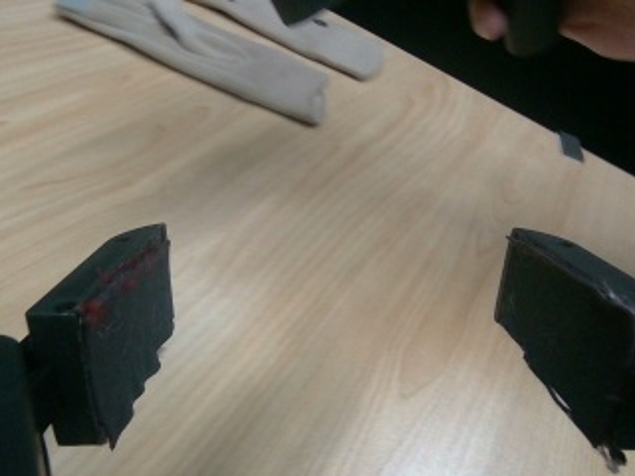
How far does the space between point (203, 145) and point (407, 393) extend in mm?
203

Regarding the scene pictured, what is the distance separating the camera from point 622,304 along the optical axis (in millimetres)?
71

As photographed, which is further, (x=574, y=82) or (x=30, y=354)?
(x=574, y=82)

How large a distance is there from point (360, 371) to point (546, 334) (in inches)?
5.45

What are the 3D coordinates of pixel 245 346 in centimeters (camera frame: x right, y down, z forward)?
(-3.5, 5.2, 20.6)

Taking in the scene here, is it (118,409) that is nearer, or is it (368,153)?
(118,409)

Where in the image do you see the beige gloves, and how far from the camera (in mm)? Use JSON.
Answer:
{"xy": [215, 48], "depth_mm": 358}

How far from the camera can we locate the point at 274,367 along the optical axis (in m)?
0.203

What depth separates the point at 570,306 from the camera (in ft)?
0.266

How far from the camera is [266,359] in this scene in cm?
20.5

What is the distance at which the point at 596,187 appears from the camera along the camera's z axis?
40.3 cm

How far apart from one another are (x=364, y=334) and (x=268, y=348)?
0.173 feet

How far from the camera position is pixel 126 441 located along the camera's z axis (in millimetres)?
165

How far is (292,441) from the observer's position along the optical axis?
0.184 metres

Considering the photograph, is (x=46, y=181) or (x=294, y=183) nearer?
(x=46, y=181)

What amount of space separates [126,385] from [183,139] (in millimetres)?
249

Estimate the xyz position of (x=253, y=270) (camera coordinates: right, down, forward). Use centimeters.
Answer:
(-3.6, 1.8, 23.7)

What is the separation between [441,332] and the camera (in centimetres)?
24.5
